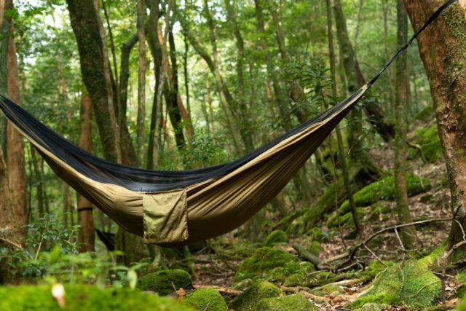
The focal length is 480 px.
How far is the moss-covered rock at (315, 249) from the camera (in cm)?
388.1
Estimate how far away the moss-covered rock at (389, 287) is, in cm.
210.0
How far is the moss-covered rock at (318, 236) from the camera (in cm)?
473.0
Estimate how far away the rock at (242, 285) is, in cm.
301.0
